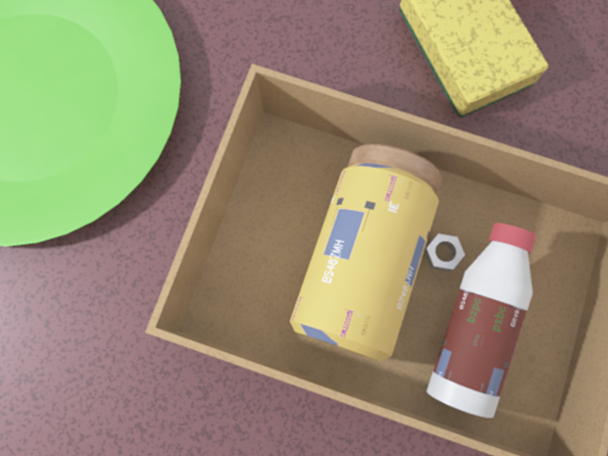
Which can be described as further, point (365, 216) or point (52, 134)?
point (52, 134)

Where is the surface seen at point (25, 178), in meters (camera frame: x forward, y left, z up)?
(0.476, 0.225, 0.040)

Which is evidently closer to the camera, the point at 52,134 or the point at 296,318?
the point at 296,318

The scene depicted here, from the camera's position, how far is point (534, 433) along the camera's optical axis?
43.2cm

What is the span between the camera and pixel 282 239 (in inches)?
18.28

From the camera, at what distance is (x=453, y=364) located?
1.300ft

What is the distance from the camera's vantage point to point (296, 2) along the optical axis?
0.512 metres

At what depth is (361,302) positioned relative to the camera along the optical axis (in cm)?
37.9

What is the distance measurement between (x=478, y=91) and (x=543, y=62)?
6.0cm

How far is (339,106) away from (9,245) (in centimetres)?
27.2

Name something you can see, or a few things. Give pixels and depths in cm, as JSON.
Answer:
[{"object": "plate", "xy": [20, 104], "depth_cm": 49.0}, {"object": "sponge", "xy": [472, 40], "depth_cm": 46.6}, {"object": "jar", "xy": [369, 252], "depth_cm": 38.5}, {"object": "bottle", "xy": [485, 325], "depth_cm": 39.1}]

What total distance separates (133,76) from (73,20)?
79 mm

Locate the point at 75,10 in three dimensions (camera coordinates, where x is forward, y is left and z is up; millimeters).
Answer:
(504, 196, 187)

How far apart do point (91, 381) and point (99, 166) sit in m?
0.168

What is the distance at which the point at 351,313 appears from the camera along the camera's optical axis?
37.7cm

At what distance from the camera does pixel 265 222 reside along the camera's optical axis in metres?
0.468

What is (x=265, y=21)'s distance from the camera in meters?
0.508

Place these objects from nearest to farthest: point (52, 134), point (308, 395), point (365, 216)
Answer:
point (365, 216) < point (308, 395) < point (52, 134)
